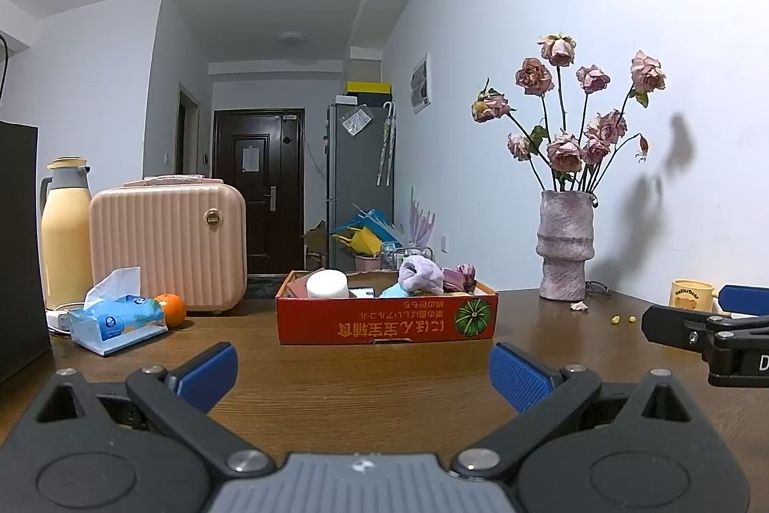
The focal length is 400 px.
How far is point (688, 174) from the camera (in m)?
0.62
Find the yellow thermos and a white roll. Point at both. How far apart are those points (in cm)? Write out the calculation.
Yellow thermos: at (66, 234), depth ≈ 61.6 cm
White roll: at (327, 286), depth ≈ 55.3 cm
Offset in the image plane ≈ 53.8 cm
Depth offset = 61.6 − 55.3 = 6.3 cm
Total distance = √(offset in the image plane² + depth offset²) = √(53.8² + 6.3²) = 54.2 cm
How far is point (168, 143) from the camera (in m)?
3.15
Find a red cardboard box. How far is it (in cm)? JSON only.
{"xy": [367, 321], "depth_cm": 55.8}
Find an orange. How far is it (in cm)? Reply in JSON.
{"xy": [172, 309], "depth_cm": 59.3}
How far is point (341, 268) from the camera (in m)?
3.34
